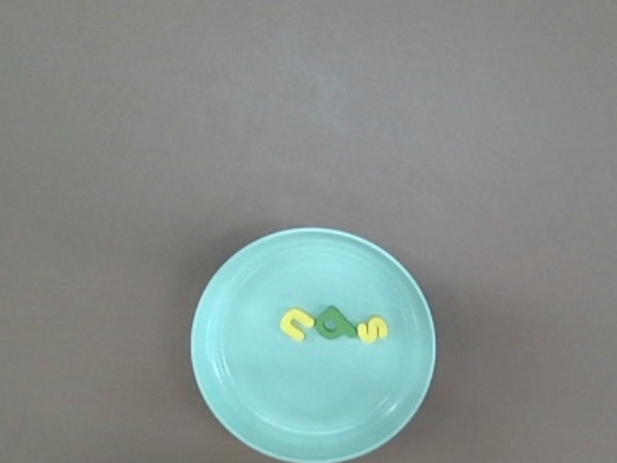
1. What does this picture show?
A round, pale blue-green plate sits on a plain grey-brown surface with three small letter-shaped pieces on it, two yellow and one green.
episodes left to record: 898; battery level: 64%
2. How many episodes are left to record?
There are 898 episodes left to record.
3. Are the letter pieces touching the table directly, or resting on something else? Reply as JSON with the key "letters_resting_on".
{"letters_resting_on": "plate"}
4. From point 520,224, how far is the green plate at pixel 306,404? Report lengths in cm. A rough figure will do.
24 centimeters
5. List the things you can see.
A plate, two yellow letters, one green letter
